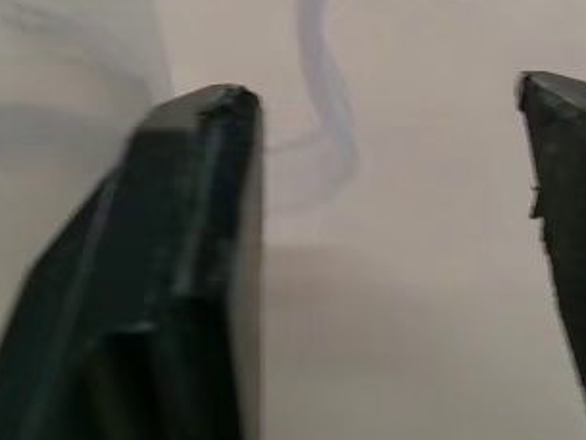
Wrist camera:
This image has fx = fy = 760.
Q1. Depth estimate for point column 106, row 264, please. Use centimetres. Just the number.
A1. 6.2

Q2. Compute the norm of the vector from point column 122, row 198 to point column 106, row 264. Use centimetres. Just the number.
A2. 0.7

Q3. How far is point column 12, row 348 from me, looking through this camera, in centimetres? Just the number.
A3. 6.1

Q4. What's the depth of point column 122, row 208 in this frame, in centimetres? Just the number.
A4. 6.5

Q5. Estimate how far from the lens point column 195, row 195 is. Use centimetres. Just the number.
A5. 6.5

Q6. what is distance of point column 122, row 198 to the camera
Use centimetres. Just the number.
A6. 6.6

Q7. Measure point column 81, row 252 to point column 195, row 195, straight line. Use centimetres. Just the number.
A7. 1.0

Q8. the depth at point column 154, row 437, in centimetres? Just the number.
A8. 6.4

